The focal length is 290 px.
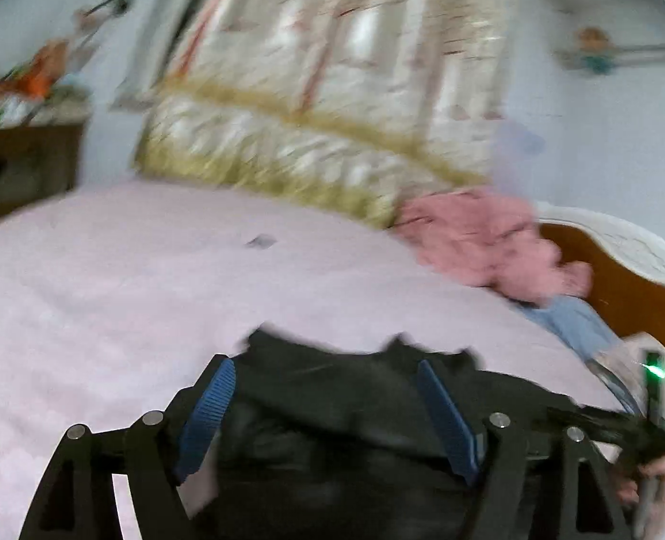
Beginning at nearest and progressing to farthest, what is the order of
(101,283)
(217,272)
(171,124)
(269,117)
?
(101,283) < (217,272) < (171,124) < (269,117)

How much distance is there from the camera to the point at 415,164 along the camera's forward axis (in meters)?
1.217

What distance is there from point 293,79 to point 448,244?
0.908 meters

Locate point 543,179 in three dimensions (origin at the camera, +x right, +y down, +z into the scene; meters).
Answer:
(1.268, -0.556, 1.363)

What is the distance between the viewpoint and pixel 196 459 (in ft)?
0.210

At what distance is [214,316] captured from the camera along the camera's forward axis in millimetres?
371

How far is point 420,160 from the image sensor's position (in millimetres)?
1214

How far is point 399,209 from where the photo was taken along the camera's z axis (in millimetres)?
1222

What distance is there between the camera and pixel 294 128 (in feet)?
3.589

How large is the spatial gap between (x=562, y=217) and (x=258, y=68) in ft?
5.286

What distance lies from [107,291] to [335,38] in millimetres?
1258

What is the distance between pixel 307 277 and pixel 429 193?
93.3 cm

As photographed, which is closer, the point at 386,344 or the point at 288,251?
the point at 386,344

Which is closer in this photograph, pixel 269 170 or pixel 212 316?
pixel 212 316

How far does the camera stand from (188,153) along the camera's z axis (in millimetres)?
975

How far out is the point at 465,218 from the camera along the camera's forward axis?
1.077m

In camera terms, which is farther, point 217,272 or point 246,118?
point 246,118

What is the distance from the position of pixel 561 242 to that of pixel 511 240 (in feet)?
1.726

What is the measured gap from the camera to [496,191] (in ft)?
4.418

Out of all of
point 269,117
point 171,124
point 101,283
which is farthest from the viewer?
point 269,117

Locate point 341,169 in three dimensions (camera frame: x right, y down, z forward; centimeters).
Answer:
(4.1, -42.3, 118.1)

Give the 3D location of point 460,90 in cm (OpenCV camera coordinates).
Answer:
(60.9, -85.2, 110.0)

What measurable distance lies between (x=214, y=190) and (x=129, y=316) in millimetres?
827
